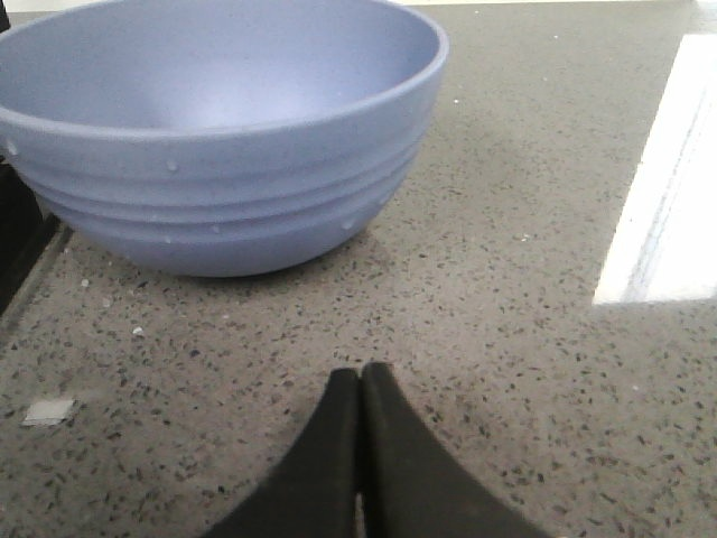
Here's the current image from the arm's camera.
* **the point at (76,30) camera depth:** 8.2in.
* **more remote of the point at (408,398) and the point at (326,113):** The point at (408,398).
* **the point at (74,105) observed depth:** 8.1in.
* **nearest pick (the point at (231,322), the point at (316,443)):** The point at (316,443).
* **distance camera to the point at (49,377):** 6.4in.
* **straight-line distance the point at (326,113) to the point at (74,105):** 5.1in.
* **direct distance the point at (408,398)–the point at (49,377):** 4.2in.
